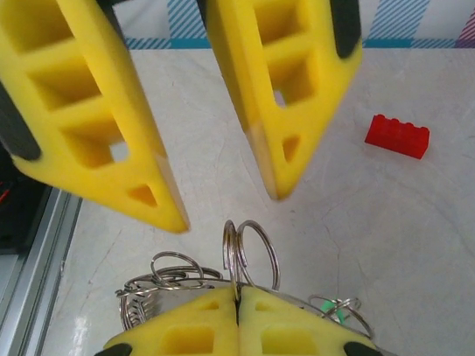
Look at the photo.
Question: How much does the wrist need to advance for the fingertips to be even with the red block seen at (398, 135)?
Answer: 297 millimetres

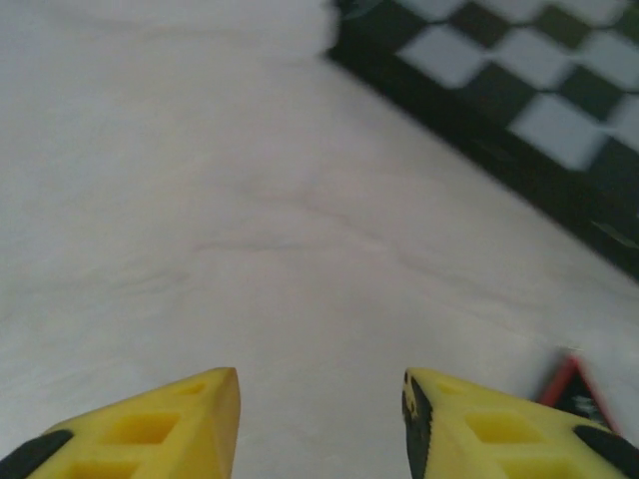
Question: How much does the wrist need to advance for the fingertips to be even with the small red triangle seen at (569, 384)?
Answer: 75 millimetres

